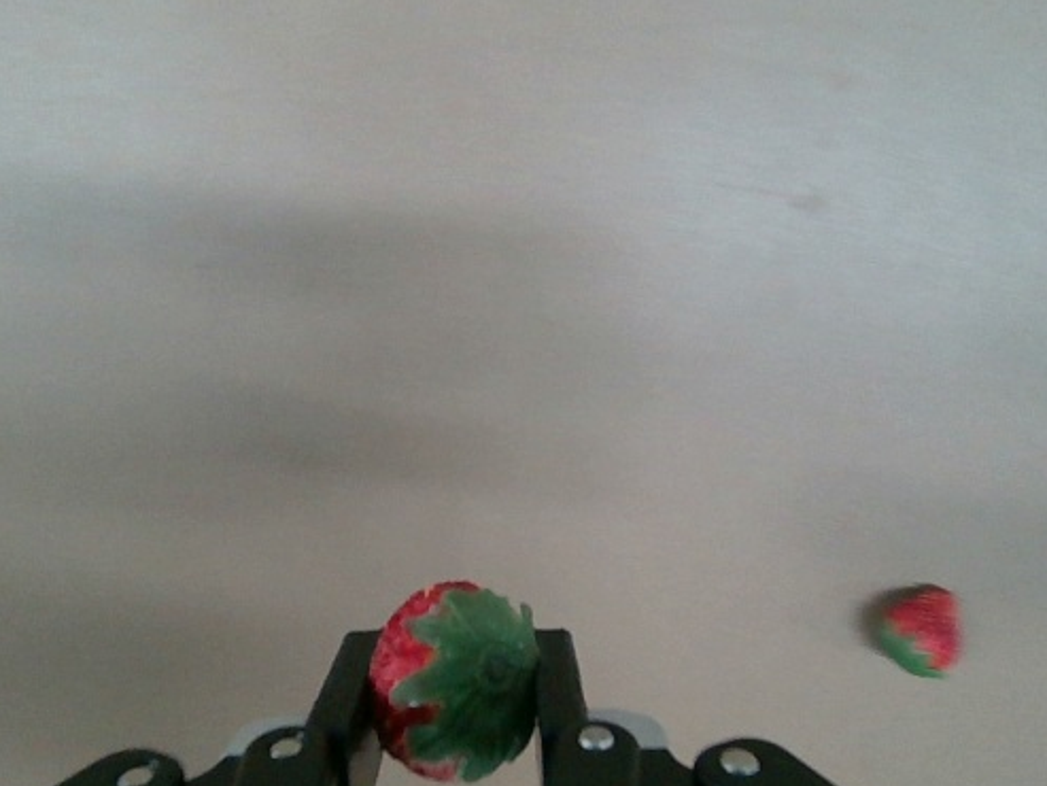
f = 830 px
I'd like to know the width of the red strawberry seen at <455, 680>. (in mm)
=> Somewhere near 29 mm.
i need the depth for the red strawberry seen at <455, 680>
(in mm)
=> Somewhere near 135 mm.
